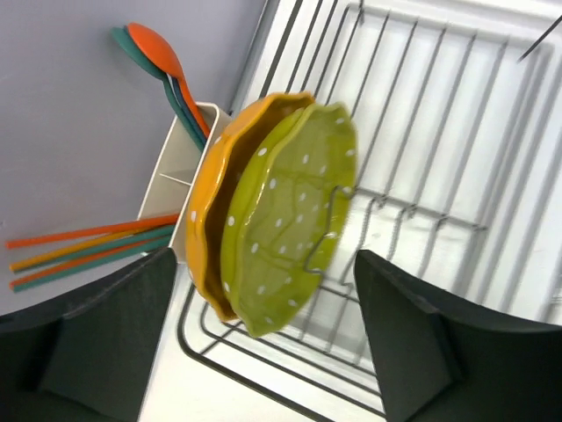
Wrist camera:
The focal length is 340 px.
Q: Looking at a transparency of this image from its reverse side, is the white holder at pixel (176, 167) to the right or left?
A: right
Q: Moving the white holder at pixel (176, 167) which way, right or left, would make it more off-centre in the picture?
A: left
